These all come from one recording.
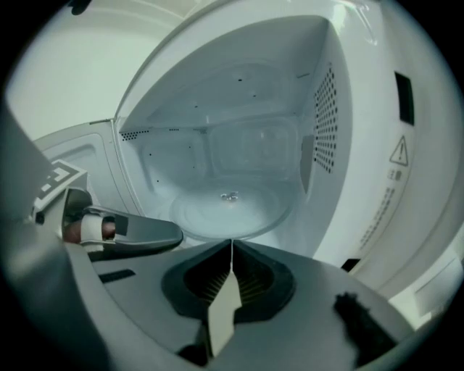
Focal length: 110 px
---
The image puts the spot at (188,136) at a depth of 11 inches.
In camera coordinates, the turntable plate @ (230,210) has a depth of 8 inches.
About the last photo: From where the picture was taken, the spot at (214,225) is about 7 inches away.
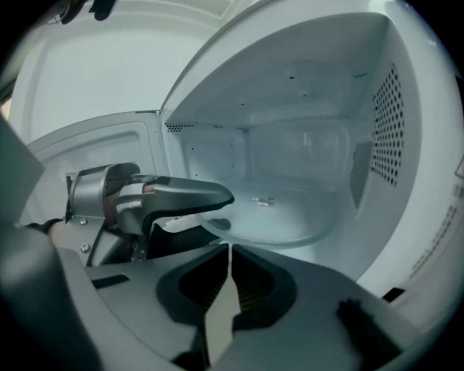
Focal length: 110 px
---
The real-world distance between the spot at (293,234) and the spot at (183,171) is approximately 9 inches.
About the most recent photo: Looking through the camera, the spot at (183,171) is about 9 inches away.
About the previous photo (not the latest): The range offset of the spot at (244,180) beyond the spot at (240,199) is 4 inches.
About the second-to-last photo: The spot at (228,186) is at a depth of 12 inches.
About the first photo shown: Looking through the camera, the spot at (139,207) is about 7 inches away.
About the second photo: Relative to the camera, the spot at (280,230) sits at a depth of 6 inches.
